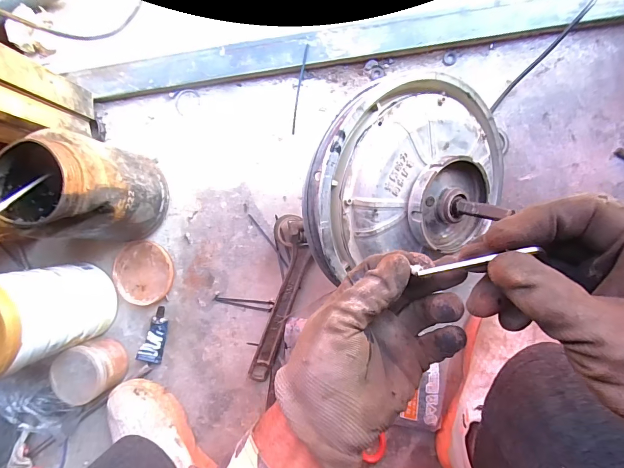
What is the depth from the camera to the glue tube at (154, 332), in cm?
54.8
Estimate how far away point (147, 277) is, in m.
0.540
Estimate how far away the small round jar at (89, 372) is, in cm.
53.2
